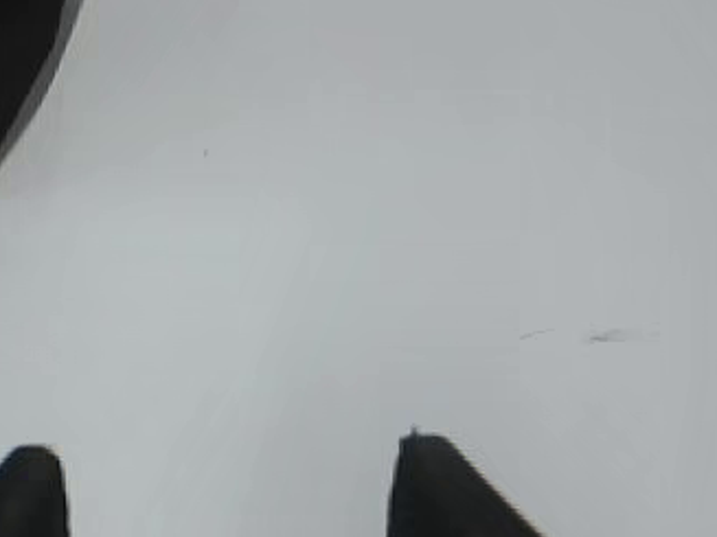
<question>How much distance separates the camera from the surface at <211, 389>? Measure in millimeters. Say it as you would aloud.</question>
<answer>Three hundred ninety-five millimetres</answer>
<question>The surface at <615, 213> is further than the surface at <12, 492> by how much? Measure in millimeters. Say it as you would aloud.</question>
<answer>Three hundred sixty-seven millimetres</answer>
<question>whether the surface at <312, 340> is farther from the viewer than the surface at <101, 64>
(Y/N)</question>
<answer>N</answer>
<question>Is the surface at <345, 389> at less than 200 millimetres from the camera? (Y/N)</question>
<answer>N</answer>
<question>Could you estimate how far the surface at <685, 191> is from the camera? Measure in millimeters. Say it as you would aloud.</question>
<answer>Four hundred seventy-nine millimetres</answer>
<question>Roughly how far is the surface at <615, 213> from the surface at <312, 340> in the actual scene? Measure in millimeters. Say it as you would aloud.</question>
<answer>One hundred forty-five millimetres</answer>
